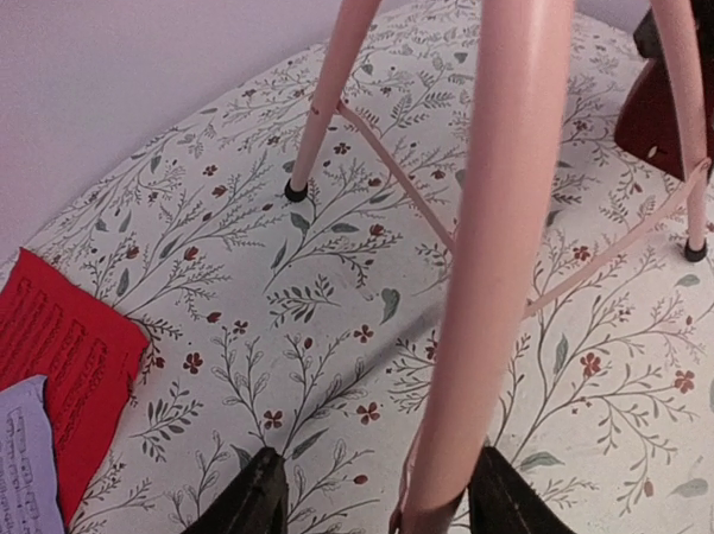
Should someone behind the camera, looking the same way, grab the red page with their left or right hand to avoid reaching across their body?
Left
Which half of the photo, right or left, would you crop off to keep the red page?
Right
